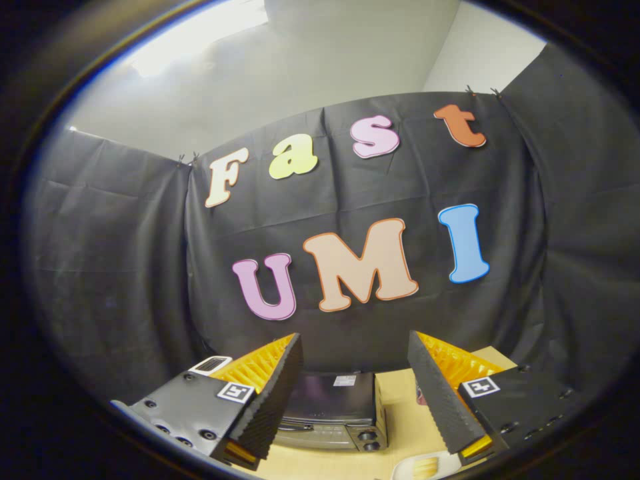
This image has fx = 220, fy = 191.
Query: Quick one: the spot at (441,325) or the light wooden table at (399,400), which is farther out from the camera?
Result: the spot at (441,325)
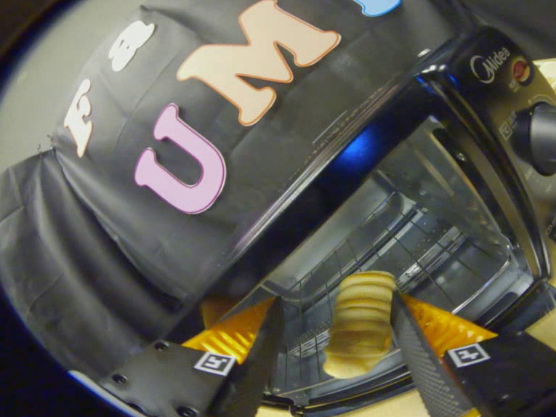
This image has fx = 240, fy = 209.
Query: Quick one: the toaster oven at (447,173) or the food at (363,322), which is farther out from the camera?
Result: the food
